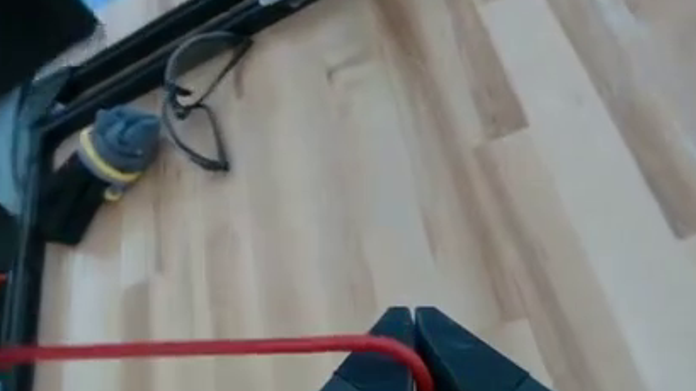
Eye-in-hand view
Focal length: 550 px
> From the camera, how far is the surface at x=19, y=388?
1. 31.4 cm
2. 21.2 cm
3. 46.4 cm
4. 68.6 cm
3
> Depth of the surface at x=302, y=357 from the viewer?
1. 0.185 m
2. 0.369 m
2
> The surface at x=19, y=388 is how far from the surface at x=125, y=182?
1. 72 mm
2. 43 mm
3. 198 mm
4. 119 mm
3
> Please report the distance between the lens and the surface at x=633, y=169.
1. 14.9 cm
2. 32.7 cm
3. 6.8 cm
2
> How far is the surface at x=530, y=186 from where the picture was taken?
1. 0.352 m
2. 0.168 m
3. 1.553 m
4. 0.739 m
1
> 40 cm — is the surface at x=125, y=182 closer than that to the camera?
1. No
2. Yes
1
